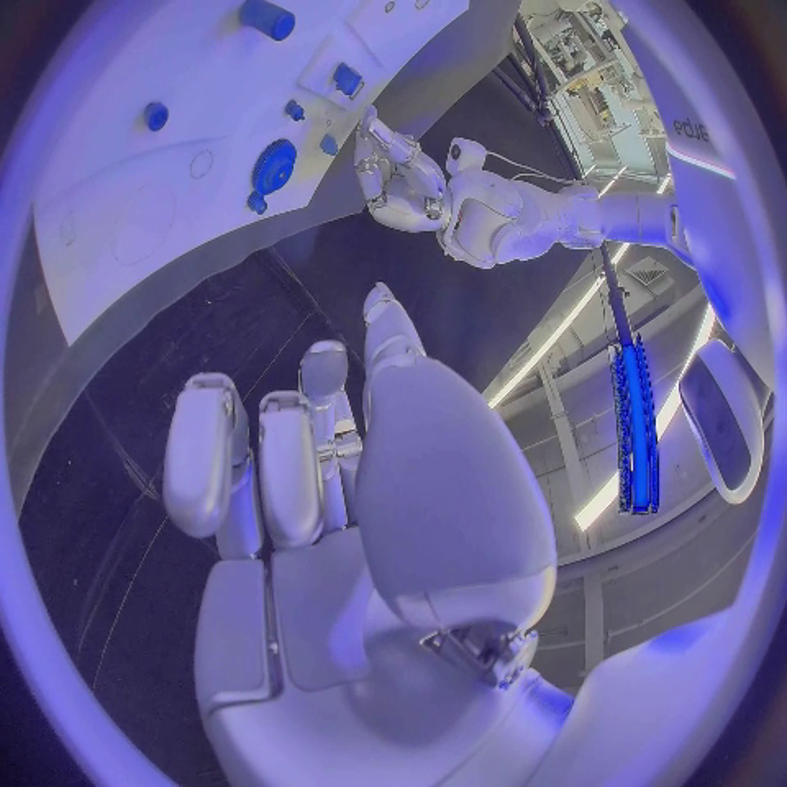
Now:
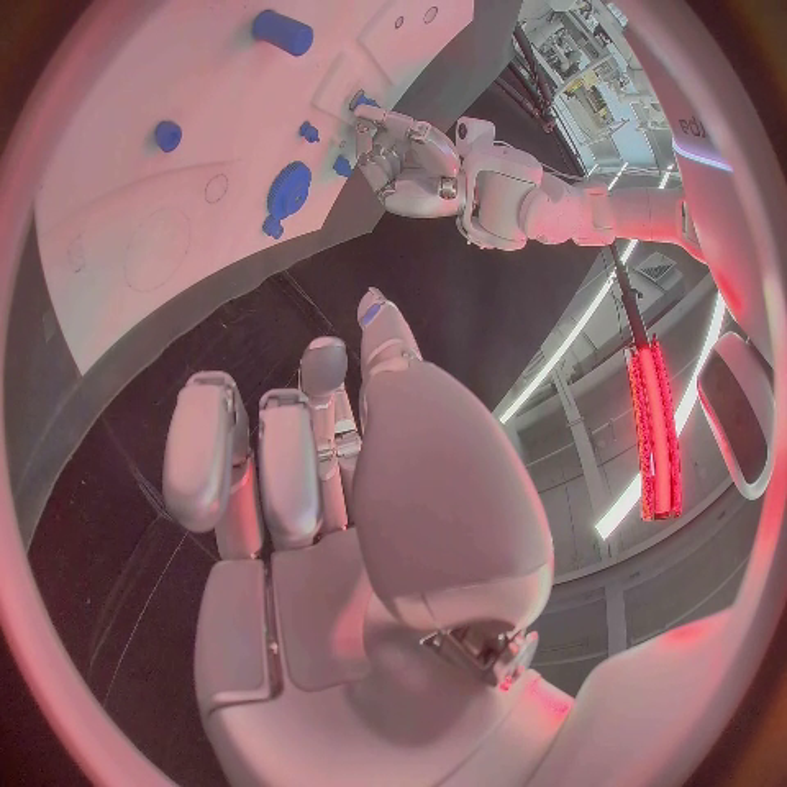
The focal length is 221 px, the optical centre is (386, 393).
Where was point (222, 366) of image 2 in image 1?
[207, 344]
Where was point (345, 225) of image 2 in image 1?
[331, 204]
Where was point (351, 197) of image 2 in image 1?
[338, 176]
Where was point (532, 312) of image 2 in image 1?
[519, 303]
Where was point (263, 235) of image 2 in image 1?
[247, 210]
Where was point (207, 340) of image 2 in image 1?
[192, 316]
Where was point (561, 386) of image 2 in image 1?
[546, 379]
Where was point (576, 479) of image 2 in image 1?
[558, 471]
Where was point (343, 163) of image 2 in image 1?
[330, 141]
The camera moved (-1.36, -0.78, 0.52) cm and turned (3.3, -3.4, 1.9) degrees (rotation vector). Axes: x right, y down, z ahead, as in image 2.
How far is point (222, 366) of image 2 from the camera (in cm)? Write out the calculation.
In image 1: (207, 344)
Lens distortion: too large to triangulate
Depth by eye ≈ 58.7 cm
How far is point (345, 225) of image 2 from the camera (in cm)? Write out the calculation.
In image 1: (331, 204)
Lens distortion: too large to triangulate
Depth by eye ≈ 46.6 cm
